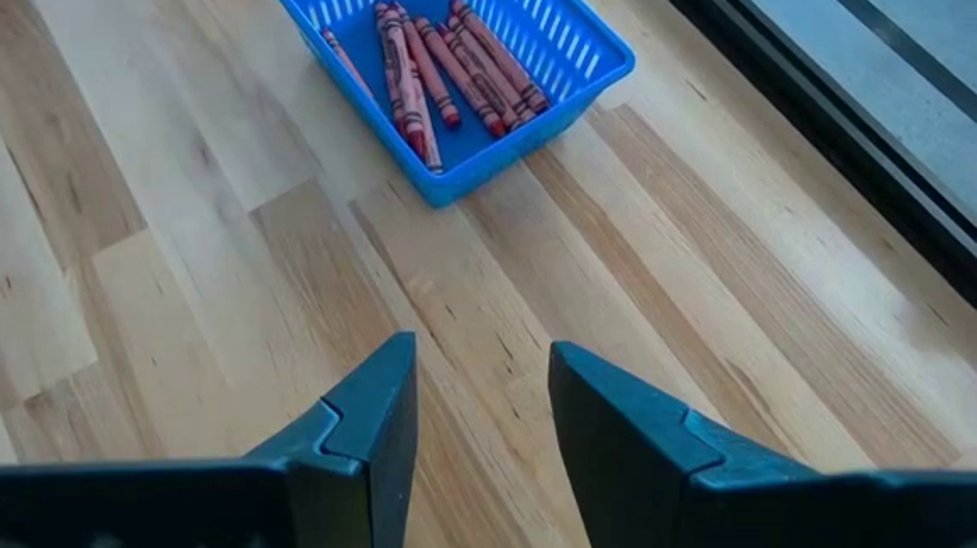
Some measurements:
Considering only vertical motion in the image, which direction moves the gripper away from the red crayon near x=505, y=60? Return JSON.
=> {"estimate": "down"}
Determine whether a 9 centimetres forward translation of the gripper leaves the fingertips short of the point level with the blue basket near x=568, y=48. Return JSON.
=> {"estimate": true}
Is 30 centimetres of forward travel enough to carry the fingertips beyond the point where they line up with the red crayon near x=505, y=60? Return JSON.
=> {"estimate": true}
